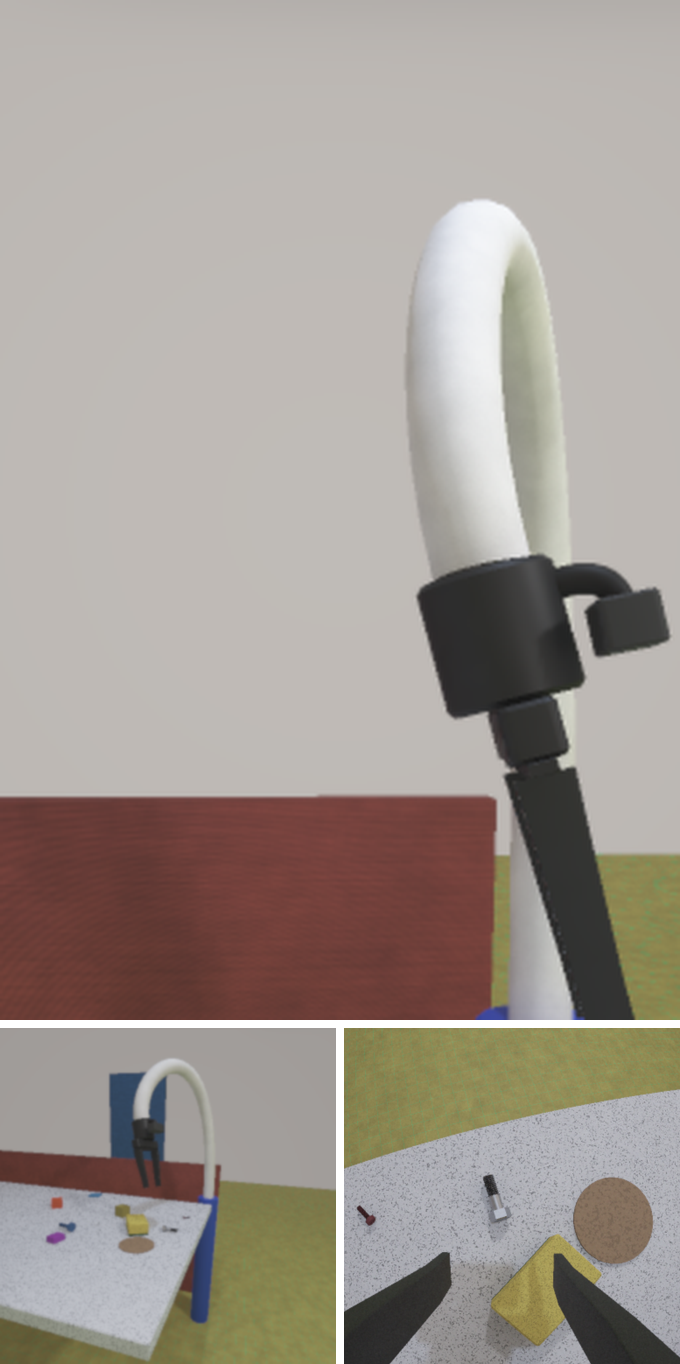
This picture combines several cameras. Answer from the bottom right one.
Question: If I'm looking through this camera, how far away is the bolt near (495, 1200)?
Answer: 0.278 meters

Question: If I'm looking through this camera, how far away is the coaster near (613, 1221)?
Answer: 0.292 meters

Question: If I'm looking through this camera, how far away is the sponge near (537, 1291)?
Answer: 0.241 meters

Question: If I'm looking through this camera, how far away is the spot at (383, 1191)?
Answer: 0.289 meters

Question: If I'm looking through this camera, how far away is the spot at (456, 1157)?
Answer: 0.301 meters

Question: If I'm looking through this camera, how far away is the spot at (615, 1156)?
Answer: 0.312 meters

